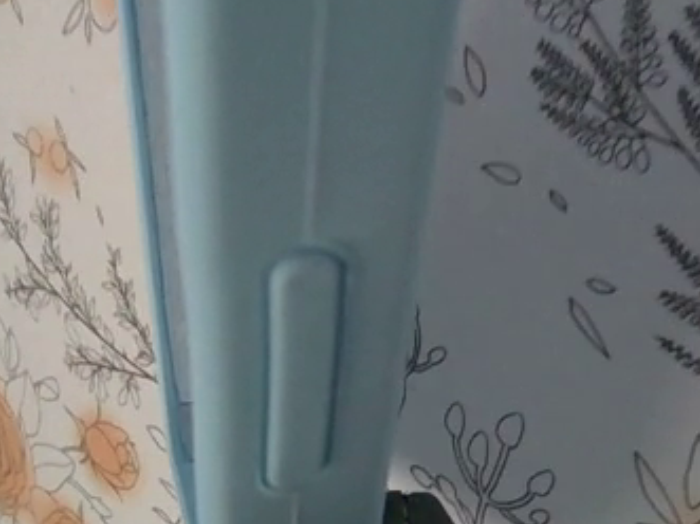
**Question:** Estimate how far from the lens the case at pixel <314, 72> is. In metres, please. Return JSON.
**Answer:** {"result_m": 0.044}

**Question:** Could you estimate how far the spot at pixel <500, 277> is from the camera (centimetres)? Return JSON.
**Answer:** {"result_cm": 12.9}

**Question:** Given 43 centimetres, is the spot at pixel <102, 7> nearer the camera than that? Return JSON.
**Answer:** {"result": true}

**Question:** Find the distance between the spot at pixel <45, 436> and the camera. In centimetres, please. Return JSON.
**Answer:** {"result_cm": 22.2}

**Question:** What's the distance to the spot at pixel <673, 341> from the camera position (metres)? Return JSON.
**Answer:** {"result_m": 0.116}

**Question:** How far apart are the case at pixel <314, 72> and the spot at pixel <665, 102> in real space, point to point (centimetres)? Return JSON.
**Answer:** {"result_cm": 7.7}

